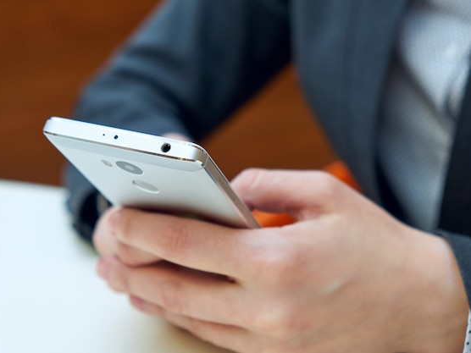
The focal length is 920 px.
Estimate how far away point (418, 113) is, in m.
0.535
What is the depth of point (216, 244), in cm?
40.4
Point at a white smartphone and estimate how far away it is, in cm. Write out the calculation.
Position in the image: (149, 171)
Opposite edges: (44, 129), (257, 223)
Span in the image = √((257 − 44)² + (223 − 129)²) = 233 px
Physical span ≈ 9.6 cm
Distance from the camera = focal length × physical span ÷ span in the image = 920 × 9.6 ÷ 233 = 37.9 cm
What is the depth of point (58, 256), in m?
0.518
